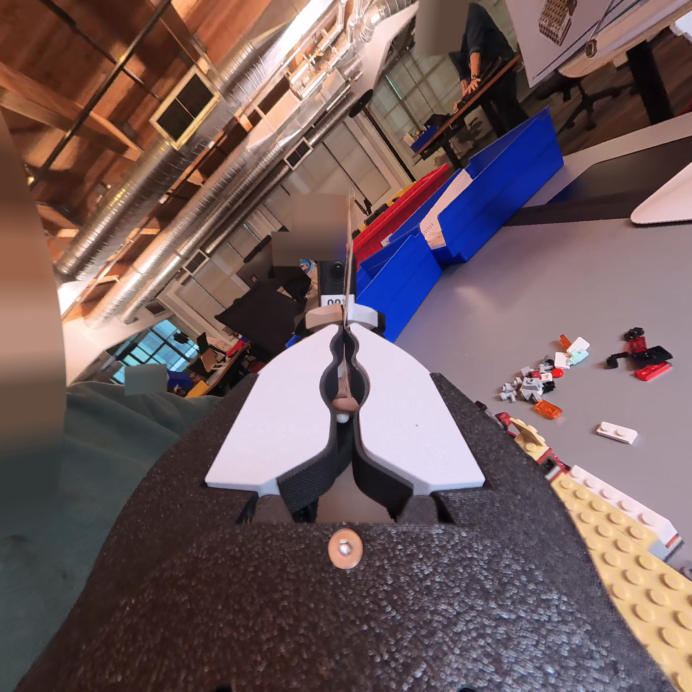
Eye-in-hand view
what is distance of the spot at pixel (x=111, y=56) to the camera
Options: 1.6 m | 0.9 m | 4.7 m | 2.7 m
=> 2.7 m
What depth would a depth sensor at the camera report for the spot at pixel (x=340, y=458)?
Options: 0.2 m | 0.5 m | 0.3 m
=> 0.3 m
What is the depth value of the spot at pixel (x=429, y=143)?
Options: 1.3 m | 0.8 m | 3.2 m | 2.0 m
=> 3.2 m
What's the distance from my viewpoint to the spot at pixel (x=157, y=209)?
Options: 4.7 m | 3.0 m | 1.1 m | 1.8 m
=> 4.7 m
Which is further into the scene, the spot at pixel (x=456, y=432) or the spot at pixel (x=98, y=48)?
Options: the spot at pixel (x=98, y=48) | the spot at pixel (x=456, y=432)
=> the spot at pixel (x=98, y=48)
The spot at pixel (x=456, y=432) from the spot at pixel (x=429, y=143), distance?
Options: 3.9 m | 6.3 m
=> 3.9 m
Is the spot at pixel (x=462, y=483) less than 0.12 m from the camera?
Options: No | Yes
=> Yes
